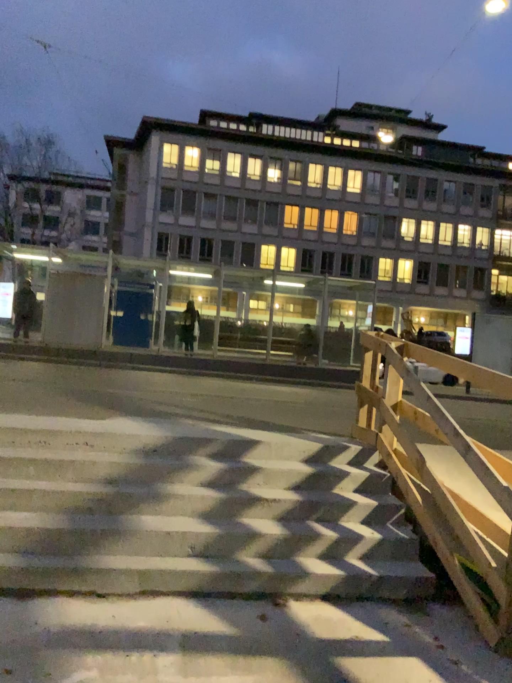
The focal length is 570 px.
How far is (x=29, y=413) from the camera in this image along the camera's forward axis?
4941 mm

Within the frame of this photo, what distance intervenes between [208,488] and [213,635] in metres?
1.33

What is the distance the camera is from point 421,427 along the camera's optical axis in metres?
4.46

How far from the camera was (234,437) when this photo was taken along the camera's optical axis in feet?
16.3

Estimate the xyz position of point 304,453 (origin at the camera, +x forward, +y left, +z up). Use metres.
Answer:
(4.91, -0.43, -1.04)

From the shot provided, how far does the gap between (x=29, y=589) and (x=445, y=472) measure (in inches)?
115

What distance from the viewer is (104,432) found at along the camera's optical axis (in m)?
4.75

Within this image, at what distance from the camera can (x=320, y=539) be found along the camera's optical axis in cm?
413

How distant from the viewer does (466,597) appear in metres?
3.48

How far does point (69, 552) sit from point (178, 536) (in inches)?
28.8

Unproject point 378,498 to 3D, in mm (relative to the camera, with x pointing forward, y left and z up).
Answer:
(4562, -998, -1330)

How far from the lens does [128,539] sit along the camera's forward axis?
12.6 ft

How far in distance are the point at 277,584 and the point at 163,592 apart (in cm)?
75

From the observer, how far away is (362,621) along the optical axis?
134 inches

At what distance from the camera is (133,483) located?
4309 mm

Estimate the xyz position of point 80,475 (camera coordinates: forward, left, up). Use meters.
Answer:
(4.31, 1.34, -1.07)
